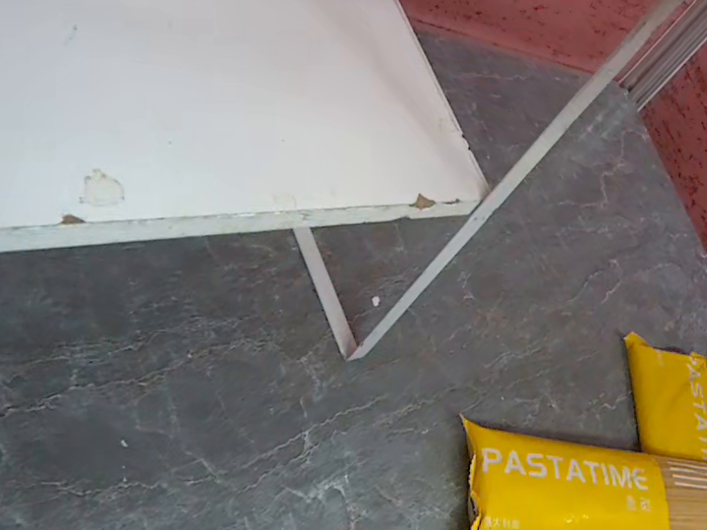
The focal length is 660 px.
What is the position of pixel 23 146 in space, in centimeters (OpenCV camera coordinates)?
(-9.3, -3.3, 24.0)

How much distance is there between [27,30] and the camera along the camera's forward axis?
0.859 feet

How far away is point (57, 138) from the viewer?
245 mm

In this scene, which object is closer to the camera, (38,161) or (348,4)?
(38,161)

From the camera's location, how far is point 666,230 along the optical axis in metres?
0.684

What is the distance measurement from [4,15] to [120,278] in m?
0.174

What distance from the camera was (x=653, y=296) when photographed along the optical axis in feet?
2.003

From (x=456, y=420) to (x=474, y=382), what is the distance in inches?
1.34

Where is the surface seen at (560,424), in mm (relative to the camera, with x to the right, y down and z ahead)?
(157, 113, 481)

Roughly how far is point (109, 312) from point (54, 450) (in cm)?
7.3

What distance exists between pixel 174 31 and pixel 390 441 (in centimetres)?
24.6

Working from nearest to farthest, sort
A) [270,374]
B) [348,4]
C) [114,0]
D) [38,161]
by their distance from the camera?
[38,161], [114,0], [348,4], [270,374]

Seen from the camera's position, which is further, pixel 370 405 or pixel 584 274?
pixel 584 274

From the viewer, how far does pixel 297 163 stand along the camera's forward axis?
28.0 cm

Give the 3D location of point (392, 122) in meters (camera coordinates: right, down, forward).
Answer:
(0.021, -0.062, 0.316)

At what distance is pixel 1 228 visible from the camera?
0.224 meters

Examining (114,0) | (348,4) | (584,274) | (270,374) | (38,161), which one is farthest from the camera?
(584,274)

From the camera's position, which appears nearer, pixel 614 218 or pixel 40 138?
pixel 40 138

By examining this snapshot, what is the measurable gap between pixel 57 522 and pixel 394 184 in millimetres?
204

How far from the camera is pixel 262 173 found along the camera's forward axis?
271 millimetres

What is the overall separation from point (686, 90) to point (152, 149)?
0.749 meters

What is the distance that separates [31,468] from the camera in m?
0.351

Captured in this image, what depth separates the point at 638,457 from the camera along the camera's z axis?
448 mm
